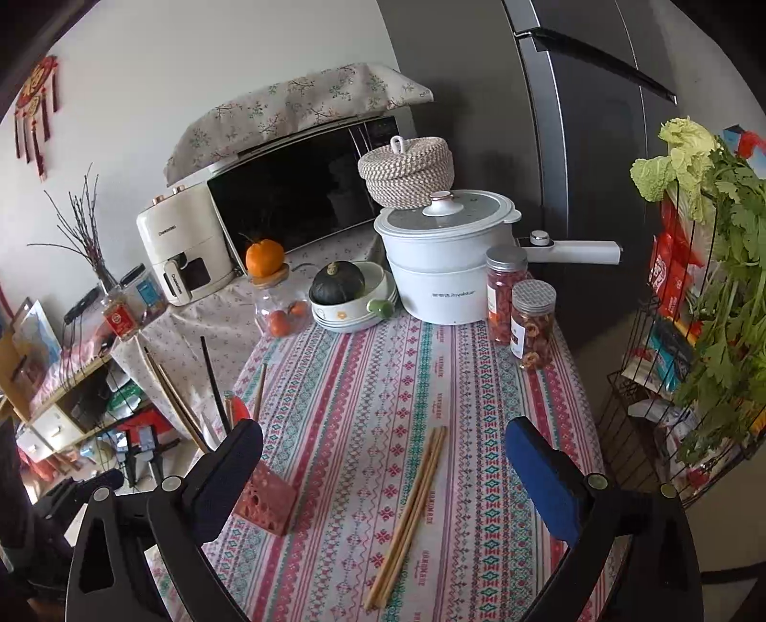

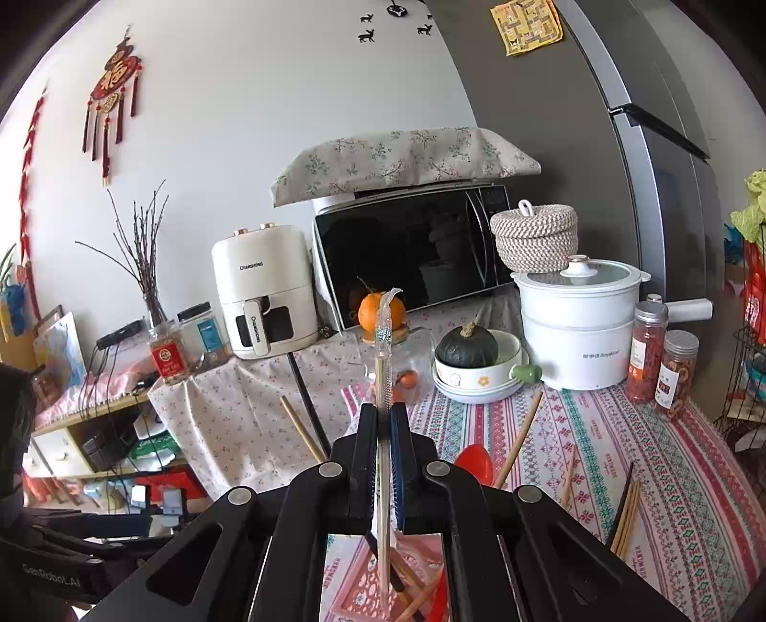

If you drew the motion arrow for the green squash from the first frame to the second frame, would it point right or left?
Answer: Right.
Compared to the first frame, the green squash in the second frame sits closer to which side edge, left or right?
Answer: Right.
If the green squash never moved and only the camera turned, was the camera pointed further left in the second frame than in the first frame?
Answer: Yes.
